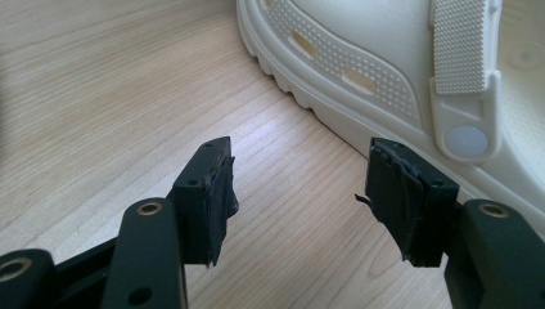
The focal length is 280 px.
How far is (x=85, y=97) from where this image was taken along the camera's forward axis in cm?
15.4

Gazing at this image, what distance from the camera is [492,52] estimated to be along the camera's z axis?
105mm

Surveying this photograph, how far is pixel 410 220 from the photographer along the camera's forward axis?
0.254 ft

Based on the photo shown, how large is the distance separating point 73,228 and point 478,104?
0.605ft

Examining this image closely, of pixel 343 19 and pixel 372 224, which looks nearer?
pixel 343 19

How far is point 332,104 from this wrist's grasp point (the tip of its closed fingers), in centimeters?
5.8

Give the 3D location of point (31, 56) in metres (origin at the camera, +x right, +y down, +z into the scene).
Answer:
(-0.137, -0.056, 0.157)

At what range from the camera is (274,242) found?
0.144 metres

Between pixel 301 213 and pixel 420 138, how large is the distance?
71 millimetres

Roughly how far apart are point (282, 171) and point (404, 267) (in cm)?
8.4

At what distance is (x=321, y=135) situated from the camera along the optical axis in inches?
6.73

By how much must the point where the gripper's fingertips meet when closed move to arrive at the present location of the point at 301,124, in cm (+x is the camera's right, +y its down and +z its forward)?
(0.8, -2.1, 6.0)

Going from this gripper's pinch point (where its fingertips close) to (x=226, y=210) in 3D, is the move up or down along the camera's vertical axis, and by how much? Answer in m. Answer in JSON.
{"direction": "down", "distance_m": 0.017}

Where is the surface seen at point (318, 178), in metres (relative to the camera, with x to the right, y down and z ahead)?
(0.026, 0.014, 0.160)

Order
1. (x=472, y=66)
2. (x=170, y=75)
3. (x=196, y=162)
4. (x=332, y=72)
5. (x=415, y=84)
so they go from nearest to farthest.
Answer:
(x=196, y=162)
(x=472, y=66)
(x=415, y=84)
(x=332, y=72)
(x=170, y=75)

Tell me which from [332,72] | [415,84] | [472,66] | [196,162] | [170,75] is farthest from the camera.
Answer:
[170,75]

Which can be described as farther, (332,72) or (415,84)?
(332,72)

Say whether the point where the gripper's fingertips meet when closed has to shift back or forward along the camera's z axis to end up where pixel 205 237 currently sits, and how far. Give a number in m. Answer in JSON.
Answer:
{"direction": "back", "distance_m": 0.037}

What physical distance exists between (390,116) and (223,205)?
9.7 centimetres

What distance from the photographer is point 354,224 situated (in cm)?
15.5

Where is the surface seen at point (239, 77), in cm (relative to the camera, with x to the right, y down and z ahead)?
(-2.1, -4.8, 17.5)

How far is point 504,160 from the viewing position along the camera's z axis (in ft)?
0.389

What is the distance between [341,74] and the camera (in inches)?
5.65

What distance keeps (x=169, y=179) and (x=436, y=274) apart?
6.05 inches

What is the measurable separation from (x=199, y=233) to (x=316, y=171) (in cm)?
9.9

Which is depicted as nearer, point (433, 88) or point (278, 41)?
point (433, 88)

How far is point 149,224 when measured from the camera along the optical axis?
0.064 meters
